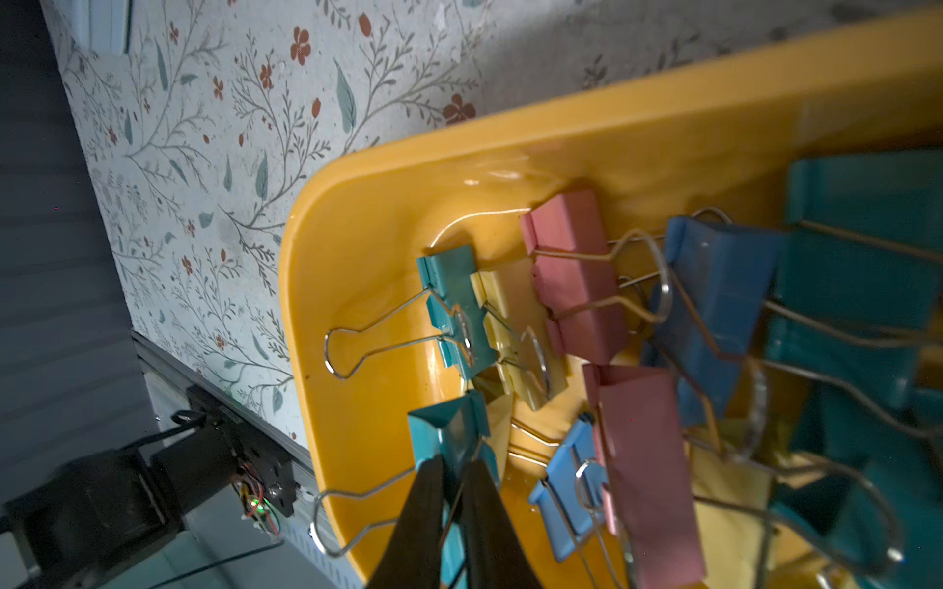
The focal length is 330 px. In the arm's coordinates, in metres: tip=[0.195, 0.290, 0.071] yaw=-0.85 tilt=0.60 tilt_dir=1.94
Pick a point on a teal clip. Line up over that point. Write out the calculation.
Teal clip: at (448, 423)
Going straight down, the gripper lands at: (516, 403)
Offset right in the picture ≈ -0.001 m
Offset up in the picture ≈ 0.018 m, ignoring height (the point only appears below the landing spot because of the viewpoint)
Picture right, in the arm's axes = (cos(yaw), sin(yaw)) = (cos(-0.85), sin(-0.85)) = (0.660, -0.751)
Picture up, in the arm's axes = (-sin(yaw), cos(yaw)) = (0.751, 0.660)
Move = offset right × picture right + offset up × picture up = -0.001 × (0.660, -0.751) + 0.018 × (0.751, 0.660) = (0.013, 0.013) m
Target = tip + move = (0.195, 0.290) + (0.013, 0.013) = (0.208, 0.303) m
Distance to move = √(0.013² + 0.013²) = 0.018 m
Lined up before moving (within 0.02 m)? 0.018 < 0.02, so yes
